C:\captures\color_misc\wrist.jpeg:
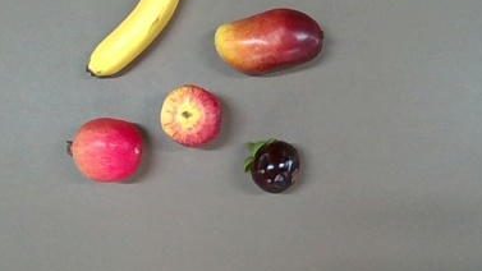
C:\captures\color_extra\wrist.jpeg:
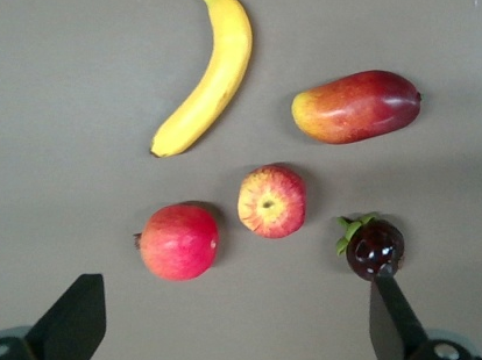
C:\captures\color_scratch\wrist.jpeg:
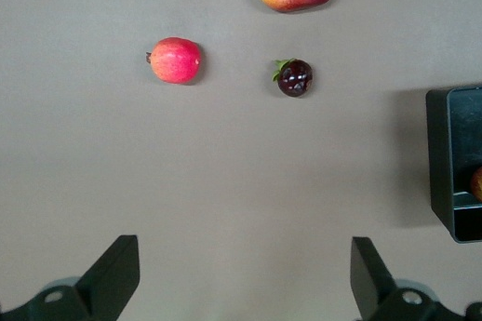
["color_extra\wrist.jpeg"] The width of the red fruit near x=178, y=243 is 79 mm.
